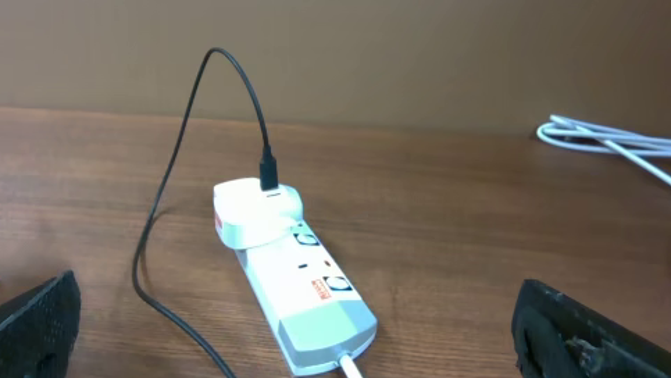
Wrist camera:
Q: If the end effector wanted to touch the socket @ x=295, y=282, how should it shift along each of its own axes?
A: left by 2 millimeters, down by 160 millimeters and forward by 179 millimeters
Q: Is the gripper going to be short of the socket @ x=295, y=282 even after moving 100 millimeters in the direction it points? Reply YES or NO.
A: YES
